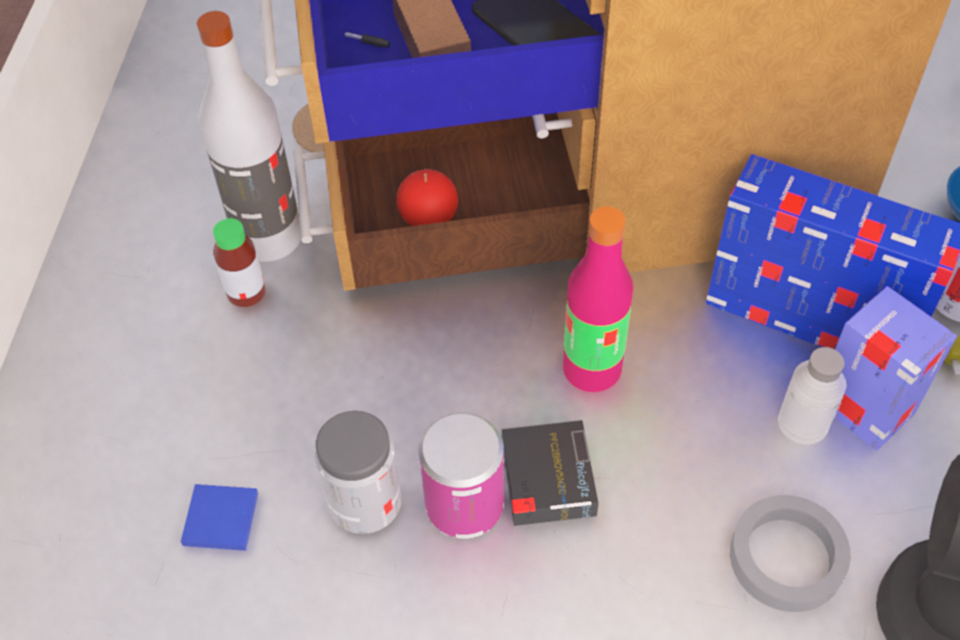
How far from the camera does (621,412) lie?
118.7cm

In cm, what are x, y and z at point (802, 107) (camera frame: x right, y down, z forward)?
(30.0, -19.8, 112.0)

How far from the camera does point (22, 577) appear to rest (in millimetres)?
1098

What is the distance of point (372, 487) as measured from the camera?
3.427 ft

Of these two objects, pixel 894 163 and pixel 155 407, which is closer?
pixel 155 407

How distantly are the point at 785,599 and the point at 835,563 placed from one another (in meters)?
0.059

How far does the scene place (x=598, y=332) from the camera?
3.660 feet

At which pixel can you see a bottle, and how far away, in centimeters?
(246, 146), 116.2 centimeters

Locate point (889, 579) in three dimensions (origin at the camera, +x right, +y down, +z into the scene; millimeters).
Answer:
(356, 226, 1045)

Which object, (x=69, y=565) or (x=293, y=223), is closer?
(x=69, y=565)

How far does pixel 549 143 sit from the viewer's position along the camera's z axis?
137.9 centimetres

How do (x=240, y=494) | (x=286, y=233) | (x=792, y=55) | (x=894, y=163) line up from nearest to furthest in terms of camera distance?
(x=792, y=55), (x=240, y=494), (x=286, y=233), (x=894, y=163)

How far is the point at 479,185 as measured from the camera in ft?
4.408

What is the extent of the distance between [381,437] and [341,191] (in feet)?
1.029

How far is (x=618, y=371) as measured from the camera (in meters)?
1.192

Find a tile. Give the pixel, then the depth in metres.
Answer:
(219, 517), 1.119 metres

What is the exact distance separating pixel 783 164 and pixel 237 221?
1.764 feet

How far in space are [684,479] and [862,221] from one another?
0.291m

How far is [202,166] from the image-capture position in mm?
1389
